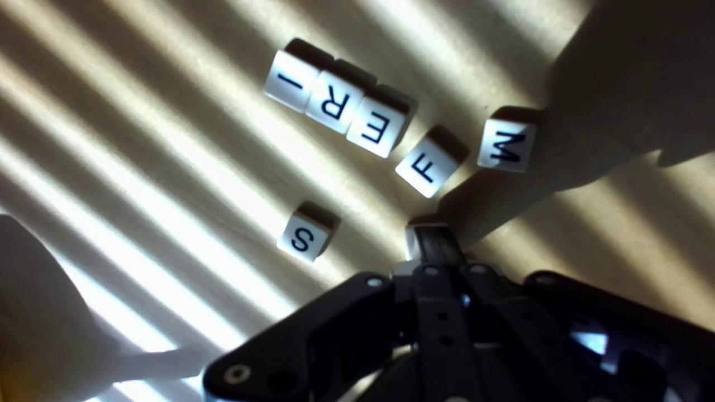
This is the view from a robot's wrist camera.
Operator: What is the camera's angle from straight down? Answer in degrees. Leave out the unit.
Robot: 20
